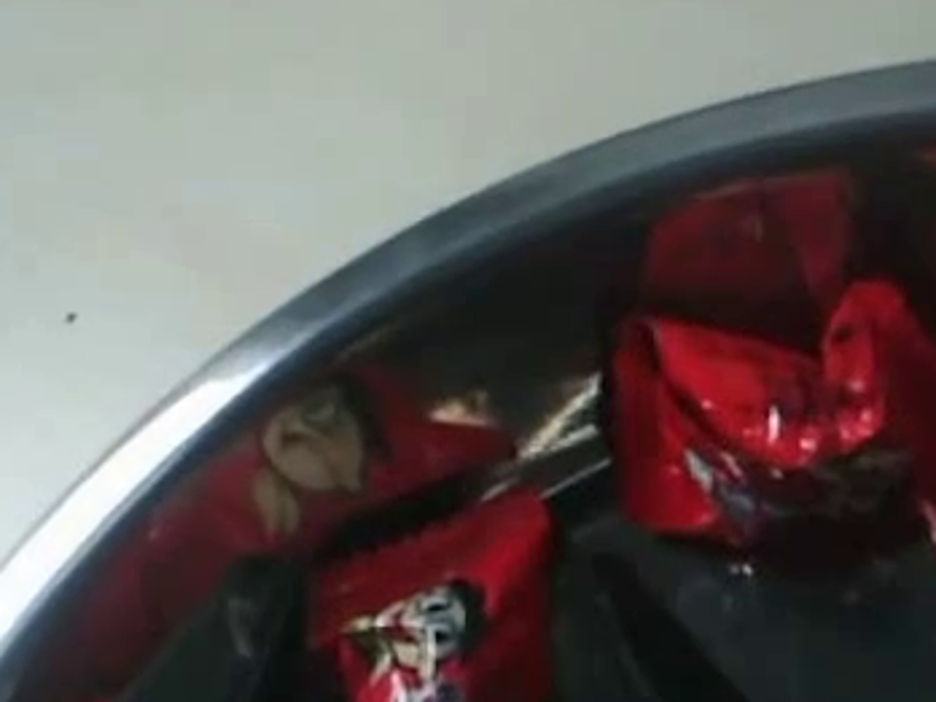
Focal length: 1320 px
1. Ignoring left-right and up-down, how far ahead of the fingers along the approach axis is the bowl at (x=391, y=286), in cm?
about 2.7 centimeters
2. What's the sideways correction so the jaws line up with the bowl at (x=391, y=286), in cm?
left by 0.4 centimeters
